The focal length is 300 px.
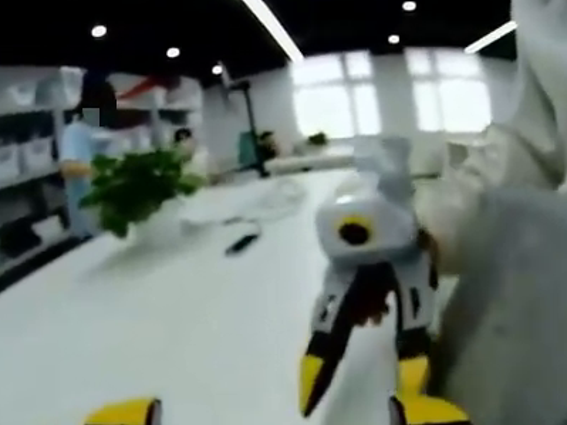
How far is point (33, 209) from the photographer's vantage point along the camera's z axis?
2.102 metres

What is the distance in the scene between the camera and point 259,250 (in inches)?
25.51

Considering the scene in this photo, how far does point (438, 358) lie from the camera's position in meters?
0.246

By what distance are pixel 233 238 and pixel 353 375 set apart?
0.563 m

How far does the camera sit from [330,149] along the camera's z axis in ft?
13.551

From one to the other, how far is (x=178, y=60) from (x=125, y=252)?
450.5 cm

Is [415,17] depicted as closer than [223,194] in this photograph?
No

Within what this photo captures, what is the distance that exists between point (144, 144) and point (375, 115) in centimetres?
347.1

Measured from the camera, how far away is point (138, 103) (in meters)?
3.160

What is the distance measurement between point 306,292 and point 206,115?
16.649ft

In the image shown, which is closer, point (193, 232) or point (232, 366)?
point (232, 366)

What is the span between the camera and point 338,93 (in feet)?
15.454

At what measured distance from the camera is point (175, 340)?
355 millimetres

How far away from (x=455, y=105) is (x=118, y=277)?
17.128 ft

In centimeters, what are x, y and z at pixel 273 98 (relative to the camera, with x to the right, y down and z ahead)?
(-15.6, -198.0, 499.8)

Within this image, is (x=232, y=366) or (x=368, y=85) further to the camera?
(x=368, y=85)

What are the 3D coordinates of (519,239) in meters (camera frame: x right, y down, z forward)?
(0.189, 0.013, 0.188)

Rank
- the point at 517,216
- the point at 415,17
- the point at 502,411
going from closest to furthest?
the point at 502,411, the point at 517,216, the point at 415,17

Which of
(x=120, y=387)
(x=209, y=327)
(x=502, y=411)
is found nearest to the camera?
(x=502, y=411)

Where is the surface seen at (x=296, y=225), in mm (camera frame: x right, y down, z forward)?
(34, 33, 797)

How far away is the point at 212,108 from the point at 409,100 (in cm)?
328.2

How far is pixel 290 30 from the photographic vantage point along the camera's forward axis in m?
4.151

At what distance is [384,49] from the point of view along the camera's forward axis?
172.53 inches
